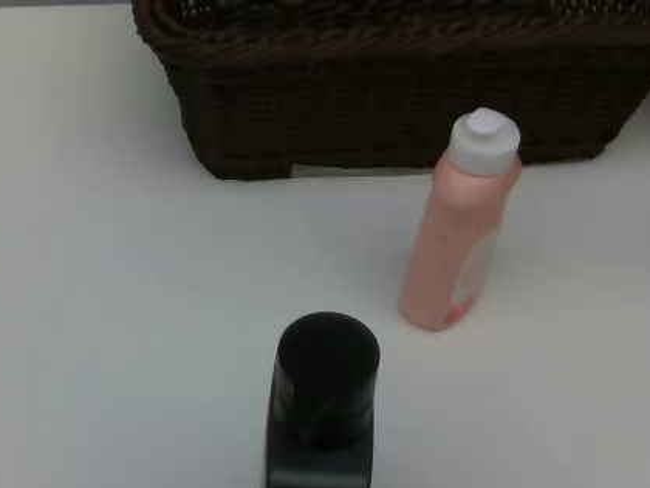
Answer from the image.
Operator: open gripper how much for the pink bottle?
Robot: About 1.3 inches, judging by the image.
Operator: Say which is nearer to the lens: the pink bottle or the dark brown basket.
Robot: The pink bottle is in front.
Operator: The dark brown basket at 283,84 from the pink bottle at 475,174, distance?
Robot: Roughly 5.1 inches.
